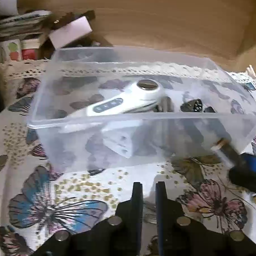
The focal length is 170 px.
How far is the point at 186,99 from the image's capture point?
0.298 meters

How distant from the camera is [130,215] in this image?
0.266 feet

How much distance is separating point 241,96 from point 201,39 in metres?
0.269

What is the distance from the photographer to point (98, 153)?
15.5 centimetres

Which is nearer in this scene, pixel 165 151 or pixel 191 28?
pixel 165 151

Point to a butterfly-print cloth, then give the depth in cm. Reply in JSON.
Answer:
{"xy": [60, 187], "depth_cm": 15.4}

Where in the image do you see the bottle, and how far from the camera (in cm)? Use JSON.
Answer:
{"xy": [224, 150], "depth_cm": 14.3}

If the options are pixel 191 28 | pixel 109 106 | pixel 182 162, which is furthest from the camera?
pixel 191 28

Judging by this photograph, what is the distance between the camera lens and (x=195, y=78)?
315 millimetres

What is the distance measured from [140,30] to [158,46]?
6.4cm

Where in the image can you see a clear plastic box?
(245, 131)

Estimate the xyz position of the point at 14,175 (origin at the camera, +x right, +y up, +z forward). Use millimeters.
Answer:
(-123, -46, 152)

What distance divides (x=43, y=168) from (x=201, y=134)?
169 millimetres

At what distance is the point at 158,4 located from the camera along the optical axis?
31.1 centimetres

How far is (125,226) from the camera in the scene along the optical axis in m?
0.074

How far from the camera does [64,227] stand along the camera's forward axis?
0.127 meters

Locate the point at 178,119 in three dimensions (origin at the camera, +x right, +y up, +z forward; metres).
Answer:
(0.042, 0.008, 0.139)

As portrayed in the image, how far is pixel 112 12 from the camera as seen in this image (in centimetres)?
31.0

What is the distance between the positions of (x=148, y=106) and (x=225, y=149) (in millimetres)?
123

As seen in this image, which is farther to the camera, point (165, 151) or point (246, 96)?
point (246, 96)
